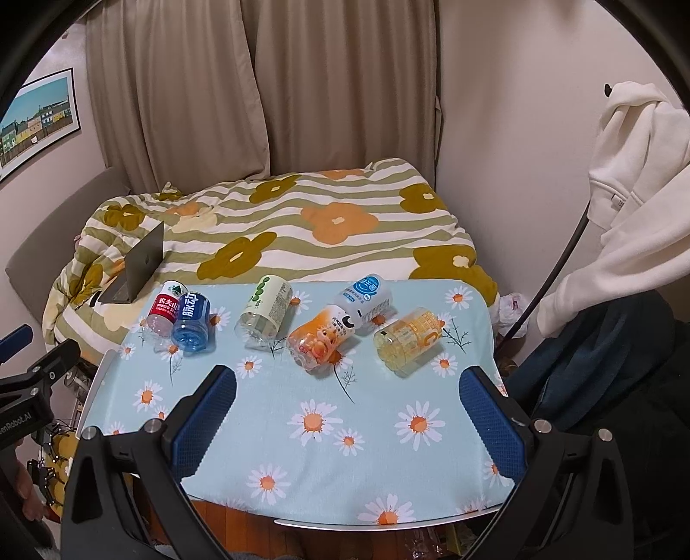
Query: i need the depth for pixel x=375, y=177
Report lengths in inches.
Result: The depth is 50.4 in.
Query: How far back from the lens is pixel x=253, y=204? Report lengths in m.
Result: 1.181 m, roughly.
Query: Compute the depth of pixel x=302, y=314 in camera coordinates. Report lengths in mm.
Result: The depth is 443 mm.
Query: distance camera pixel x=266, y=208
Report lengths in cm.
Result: Depth: 110.7 cm.
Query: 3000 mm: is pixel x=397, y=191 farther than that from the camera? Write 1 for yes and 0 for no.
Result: 0
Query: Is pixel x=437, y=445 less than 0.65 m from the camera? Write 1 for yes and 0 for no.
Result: 1
